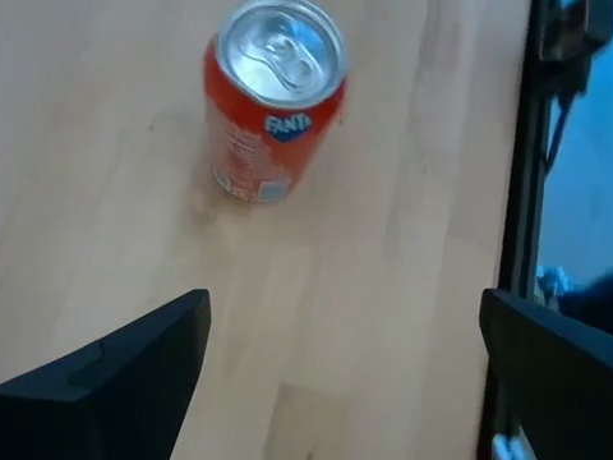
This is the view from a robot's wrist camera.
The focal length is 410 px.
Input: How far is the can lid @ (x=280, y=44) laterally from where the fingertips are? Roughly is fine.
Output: Left: 2 centimetres.
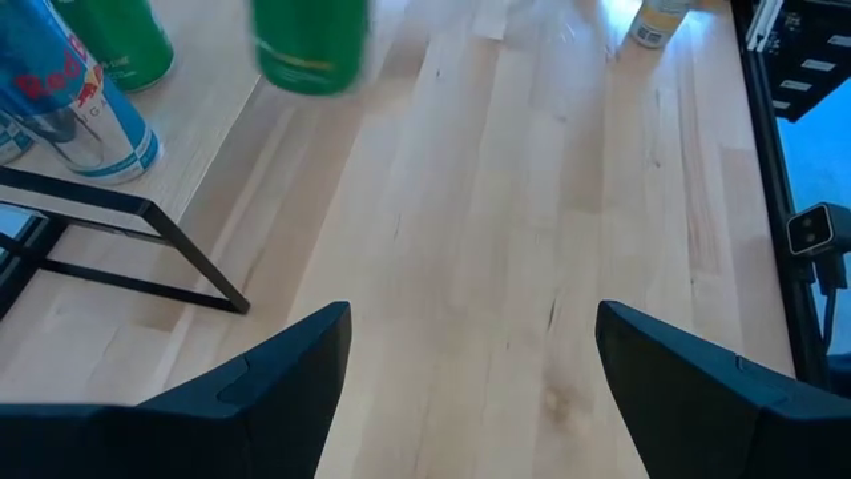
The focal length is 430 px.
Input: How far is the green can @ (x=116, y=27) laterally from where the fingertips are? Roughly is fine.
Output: Left: 21 centimetres.
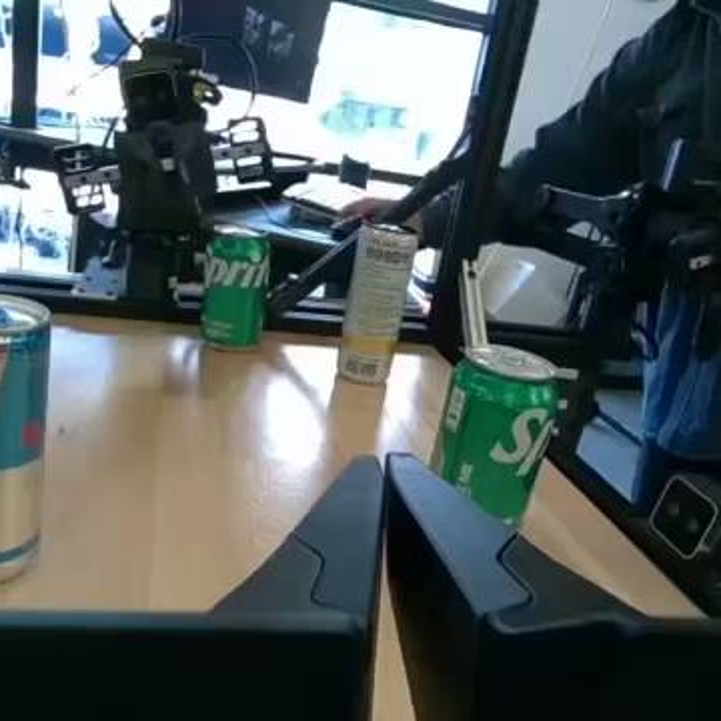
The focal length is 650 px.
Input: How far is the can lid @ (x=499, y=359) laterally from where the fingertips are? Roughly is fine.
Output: Right: 10 centimetres.
